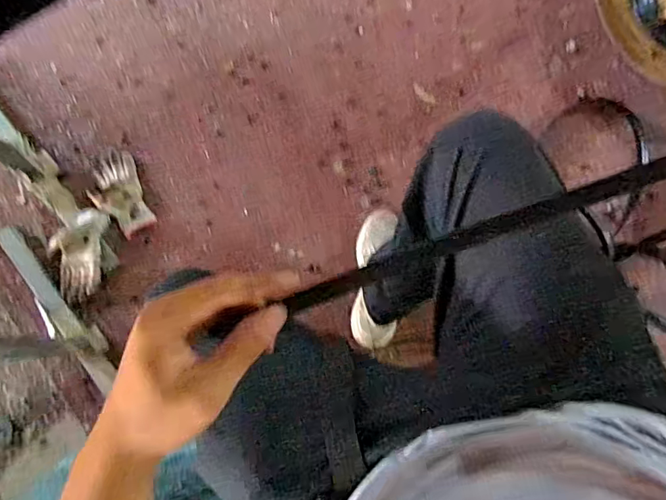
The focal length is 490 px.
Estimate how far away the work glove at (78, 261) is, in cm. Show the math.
Endpoints: (86, 208), (71, 303)
Real size ≈ 20.8 cm
Size in the image = sqrt((86 - 71)^2 + (303 - 208)^2) = 96 px
Distance = focal length * real size / size in the image = 490 * 20.8 / 96 = 106.2 cm
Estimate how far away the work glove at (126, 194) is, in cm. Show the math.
Endpoints: (100, 157), (144, 228)
Real size ≈ 18.4 cm
Size in the image = sqrt((144 - 100)^2 + (228 - 157)^2) = 84 px
Distance = focal length * real size / size in the image = 490 * 18.4 / 84 = 107.3 cm
